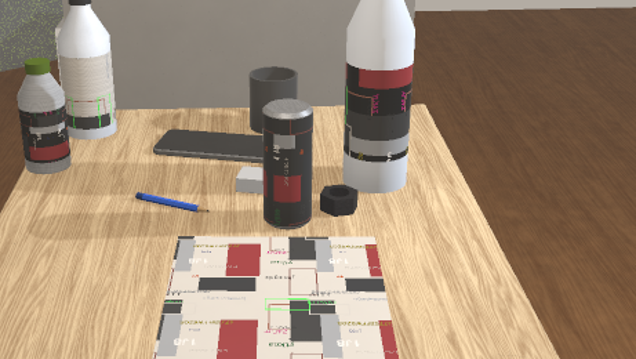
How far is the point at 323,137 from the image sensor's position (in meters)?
1.234

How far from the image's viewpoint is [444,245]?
96.7 centimetres

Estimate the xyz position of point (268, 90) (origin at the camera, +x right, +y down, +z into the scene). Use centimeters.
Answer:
(-6.6, -11.8, 121.3)

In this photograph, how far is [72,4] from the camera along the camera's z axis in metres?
1.160

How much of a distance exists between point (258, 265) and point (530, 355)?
27.7 centimetres

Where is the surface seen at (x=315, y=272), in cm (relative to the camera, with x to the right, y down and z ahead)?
(-0.3, 9.2, 90.9)

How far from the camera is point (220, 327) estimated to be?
2.677ft

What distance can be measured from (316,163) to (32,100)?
359 millimetres

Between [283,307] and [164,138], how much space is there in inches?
16.81

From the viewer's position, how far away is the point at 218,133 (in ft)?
4.006

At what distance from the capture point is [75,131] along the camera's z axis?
3.984 ft

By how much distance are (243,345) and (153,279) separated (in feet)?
0.475

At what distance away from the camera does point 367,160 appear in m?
1.062

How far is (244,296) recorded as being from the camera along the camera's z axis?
2.840 feet

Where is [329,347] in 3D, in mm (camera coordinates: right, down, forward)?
(9, 145, 794)

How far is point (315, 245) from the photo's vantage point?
0.960 m
